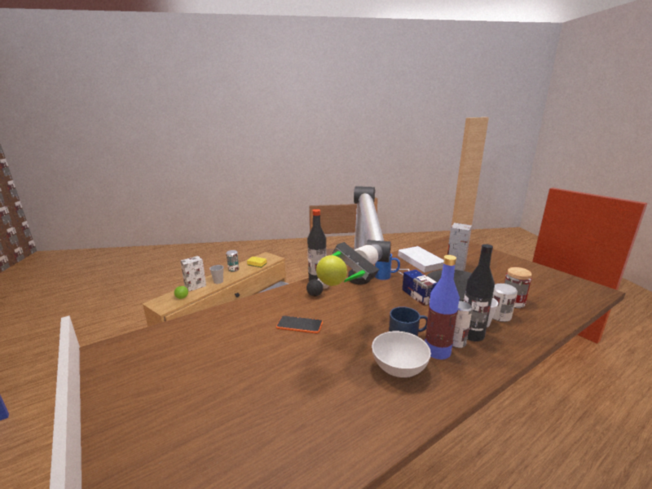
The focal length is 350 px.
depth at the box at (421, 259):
1.556 m
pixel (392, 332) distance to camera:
1.005 m
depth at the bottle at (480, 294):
1.004 m
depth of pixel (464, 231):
1.421 m
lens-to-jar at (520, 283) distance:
1.195 m
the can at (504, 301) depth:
1.127 m
